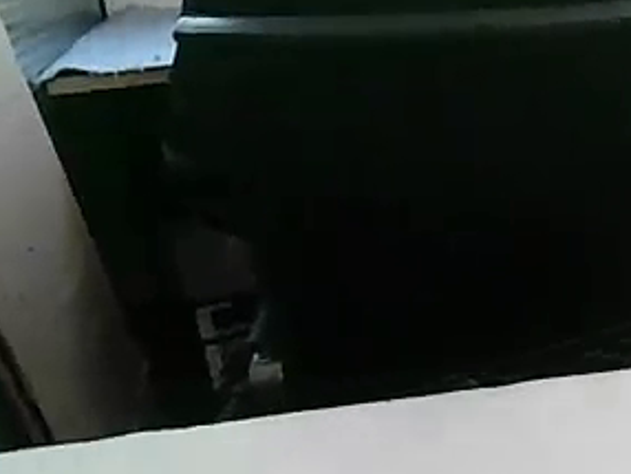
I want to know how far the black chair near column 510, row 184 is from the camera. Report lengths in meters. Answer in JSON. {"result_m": 0.685}
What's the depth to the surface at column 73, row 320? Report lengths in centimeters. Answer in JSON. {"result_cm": 152.6}
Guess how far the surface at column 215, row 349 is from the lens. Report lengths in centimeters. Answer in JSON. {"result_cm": 177.4}
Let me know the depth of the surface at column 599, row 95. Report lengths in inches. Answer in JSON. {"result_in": 24.6}
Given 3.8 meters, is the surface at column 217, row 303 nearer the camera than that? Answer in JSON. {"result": true}
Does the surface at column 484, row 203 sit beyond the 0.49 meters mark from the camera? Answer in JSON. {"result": true}
